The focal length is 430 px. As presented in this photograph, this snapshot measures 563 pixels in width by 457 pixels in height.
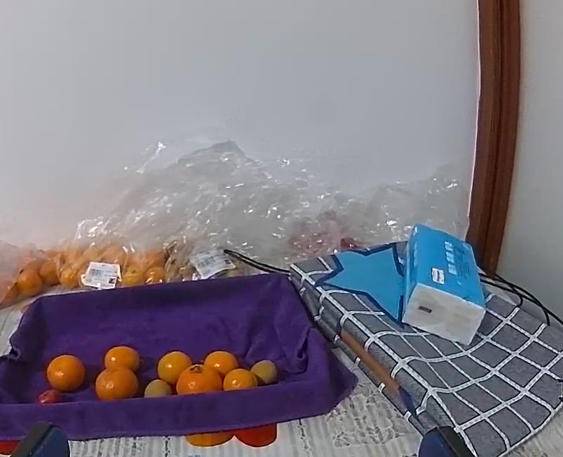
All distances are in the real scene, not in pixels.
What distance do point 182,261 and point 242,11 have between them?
38.5 centimetres

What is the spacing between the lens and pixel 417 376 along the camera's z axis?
13.97 inches

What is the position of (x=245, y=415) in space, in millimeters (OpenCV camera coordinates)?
(-31, 163, 353)

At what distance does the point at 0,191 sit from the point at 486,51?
33.41 inches

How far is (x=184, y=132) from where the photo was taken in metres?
0.643

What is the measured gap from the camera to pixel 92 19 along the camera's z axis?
0.553m

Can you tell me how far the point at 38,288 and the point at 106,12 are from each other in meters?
0.431

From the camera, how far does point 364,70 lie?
653 millimetres

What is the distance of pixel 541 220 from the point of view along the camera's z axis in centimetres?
62.7

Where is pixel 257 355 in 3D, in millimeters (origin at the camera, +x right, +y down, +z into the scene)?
(-25, 133, 442)

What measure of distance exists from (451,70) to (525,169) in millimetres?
206

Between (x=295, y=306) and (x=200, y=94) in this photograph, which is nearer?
(x=295, y=306)

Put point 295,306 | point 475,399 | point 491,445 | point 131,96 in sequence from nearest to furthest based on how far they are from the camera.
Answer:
1. point 491,445
2. point 475,399
3. point 295,306
4. point 131,96

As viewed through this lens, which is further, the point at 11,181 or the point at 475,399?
the point at 11,181

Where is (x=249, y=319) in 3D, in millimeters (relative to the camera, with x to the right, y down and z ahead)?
(-36, 105, 491)

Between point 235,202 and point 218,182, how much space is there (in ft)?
0.132

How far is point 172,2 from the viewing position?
0.569 m

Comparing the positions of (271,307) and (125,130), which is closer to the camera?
(271,307)

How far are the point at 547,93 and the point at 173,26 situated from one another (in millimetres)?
576

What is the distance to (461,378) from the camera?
0.382m

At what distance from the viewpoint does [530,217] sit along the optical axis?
65.5cm

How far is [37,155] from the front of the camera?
23.83 inches

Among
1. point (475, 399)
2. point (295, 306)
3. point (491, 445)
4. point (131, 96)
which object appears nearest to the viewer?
point (491, 445)
